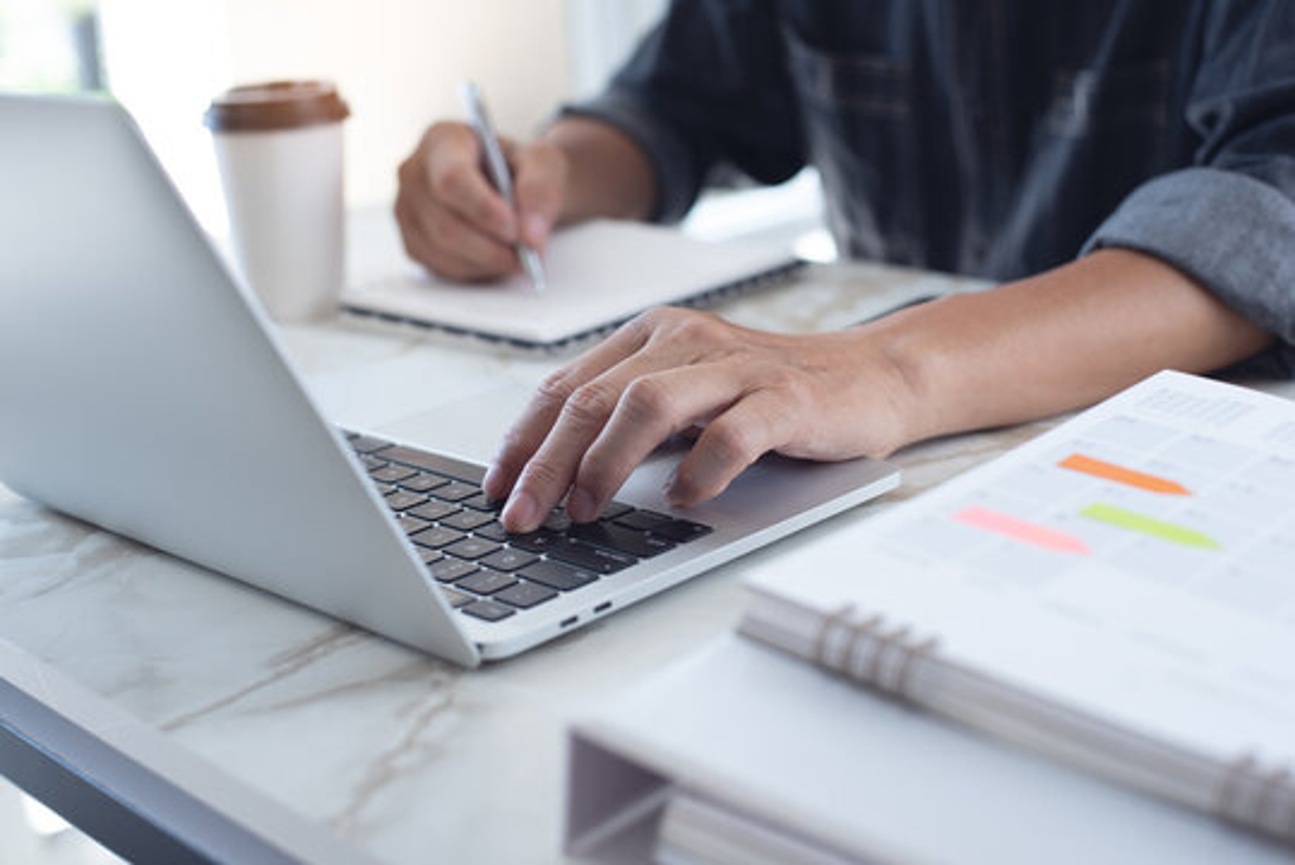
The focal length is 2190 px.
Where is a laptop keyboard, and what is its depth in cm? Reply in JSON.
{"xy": [500, 553], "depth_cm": 95.1}
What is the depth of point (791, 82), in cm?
170.1
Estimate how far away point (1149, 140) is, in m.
1.48
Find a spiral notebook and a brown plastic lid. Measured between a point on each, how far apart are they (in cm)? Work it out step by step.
Spiral notebook: at (577, 287), depth ≈ 131.5 cm
Brown plastic lid: at (275, 106), depth ≈ 128.9 cm
Offset across the image ≈ 20.6 cm
Depth offset = 131.5 − 128.9 = 2.6 cm
Straight-line distance = √(offset across the image² + depth offset²) = √(20.6² + 2.6²) = 20.8 cm
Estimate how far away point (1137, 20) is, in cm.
143.0
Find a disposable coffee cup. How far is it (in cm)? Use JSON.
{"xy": [284, 191], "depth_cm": 131.5}
